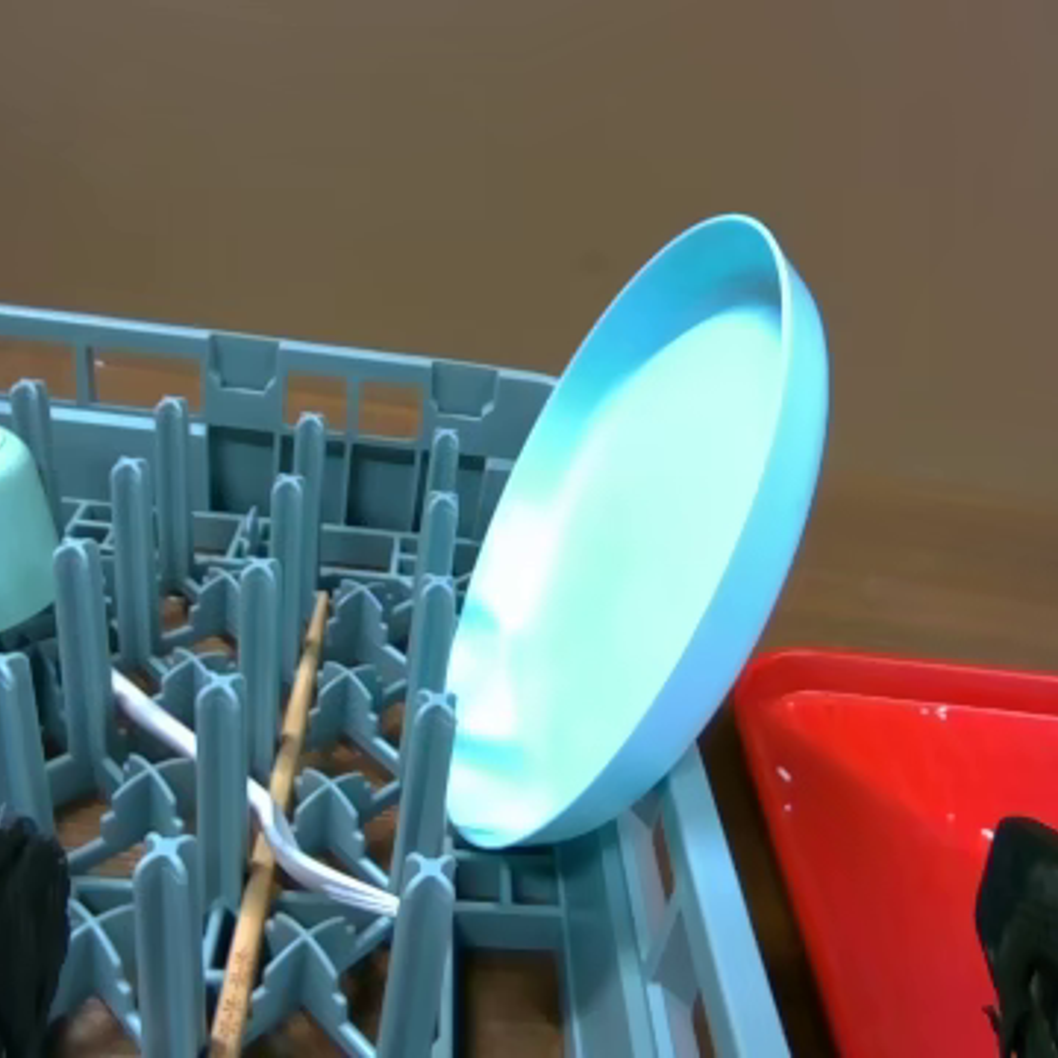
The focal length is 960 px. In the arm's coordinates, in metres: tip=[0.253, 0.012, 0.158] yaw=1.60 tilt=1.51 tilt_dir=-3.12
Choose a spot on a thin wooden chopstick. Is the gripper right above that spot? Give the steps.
Thin wooden chopstick: at (260, 891)
Where the gripper would land: below the picture
Error right in the picture ≈ -0.048 m
Error up in the picture ≈ 0.107 m
Picture right, in the arm's axes = (cos(yaw), sin(yaw)) = (cos(1.60), sin(1.60)) = (-0.029, 1.000)
Picture up, in the arm's axes = (-sin(yaw), cos(yaw)) = (-1.000, -0.029)
Move = error right × picture right + error up × picture up = -0.048 × (-0.029, 1.000) + 0.107 × (-1.000, -0.029) = (-0.106, -0.051) m
Target = tip + move = (0.253, 0.012) + (-0.106, -0.051) = (0.147, -0.039) m
Distance to move = √((-0.106)² + (-0.051)²) = 0.118 m
Lined up (within 0.02 m)? 0.118 ≥ 0.02, so no
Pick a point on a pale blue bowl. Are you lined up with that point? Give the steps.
Pale blue bowl: at (650, 515)
Where the gripper would land: below the picture
Error right in the picture ≈ 0.049 m
Error up in the picture ≈ 0.191 m
Picture right, in the arm's axes = (cos(yaw), sin(yaw)) = (cos(1.60), sin(1.60)) = (-0.029, 1.000)
Picture up, in the arm's axes = (-sin(yaw), cos(yaw)) = (-1.000, -0.029)
Move = error right × picture right + error up × picture up = 0.049 × (-0.029, 1.000) + 0.191 × (-1.000, -0.029) = (-0.192, 0.043) m
Target = tip + move = (0.253, 0.012) + (-0.192, 0.043) = (0.061, 0.055) m
Distance to move = √((-0.192)² + 0.043²) = 0.197 m
Lined up (within 0.02 m)? 0.197 ≥ 0.02, so no
